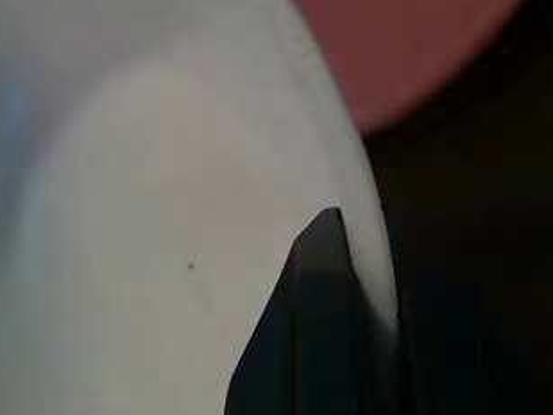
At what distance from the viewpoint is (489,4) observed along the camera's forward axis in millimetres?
223

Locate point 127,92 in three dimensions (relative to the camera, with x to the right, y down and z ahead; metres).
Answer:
(-0.029, -0.023, 0.142)

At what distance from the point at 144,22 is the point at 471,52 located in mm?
129

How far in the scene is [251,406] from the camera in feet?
0.237

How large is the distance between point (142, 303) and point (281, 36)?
8.3 centimetres

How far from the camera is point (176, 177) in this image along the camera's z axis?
0.139 m

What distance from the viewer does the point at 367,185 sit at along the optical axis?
0.083 metres

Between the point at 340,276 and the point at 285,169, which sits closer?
the point at 340,276

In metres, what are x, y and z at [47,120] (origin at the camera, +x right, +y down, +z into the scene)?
(-0.049, -0.019, 0.154)

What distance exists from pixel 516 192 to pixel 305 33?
5.74 inches

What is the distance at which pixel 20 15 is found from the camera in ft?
0.457

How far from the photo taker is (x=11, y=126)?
158 millimetres

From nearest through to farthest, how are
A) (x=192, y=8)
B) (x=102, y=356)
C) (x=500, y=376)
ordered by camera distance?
(x=500, y=376) < (x=192, y=8) < (x=102, y=356)

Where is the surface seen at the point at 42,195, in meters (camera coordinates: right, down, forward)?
(-0.052, -0.003, 0.160)

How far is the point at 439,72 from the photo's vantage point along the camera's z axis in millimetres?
230

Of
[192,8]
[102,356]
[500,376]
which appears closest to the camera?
[500,376]

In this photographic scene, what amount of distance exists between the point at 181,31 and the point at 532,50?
0.128 m

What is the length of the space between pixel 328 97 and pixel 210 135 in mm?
53

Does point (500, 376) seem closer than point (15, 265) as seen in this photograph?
Yes

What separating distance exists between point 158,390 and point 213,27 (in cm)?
7.4

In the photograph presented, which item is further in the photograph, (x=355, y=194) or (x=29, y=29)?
(x=29, y=29)

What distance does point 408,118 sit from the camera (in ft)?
0.790

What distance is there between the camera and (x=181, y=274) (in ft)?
0.468
